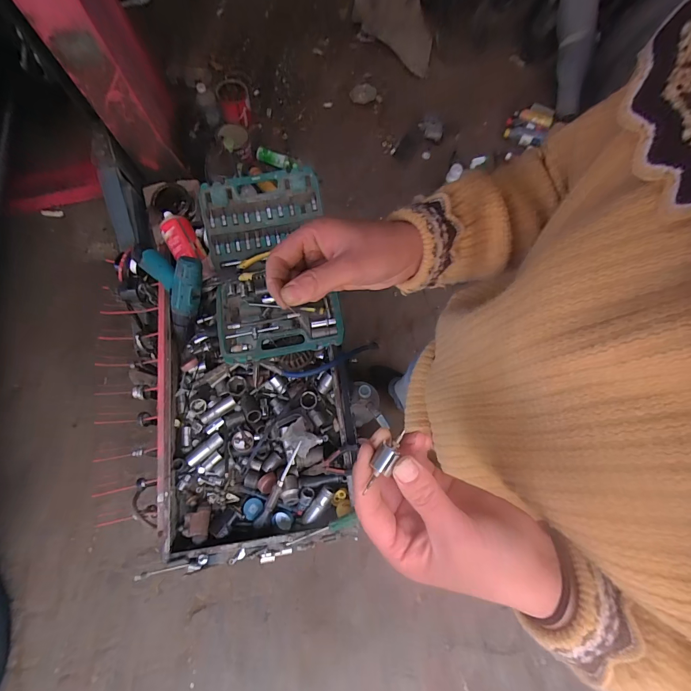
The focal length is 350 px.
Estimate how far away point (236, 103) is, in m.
1.454
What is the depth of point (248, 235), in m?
0.685
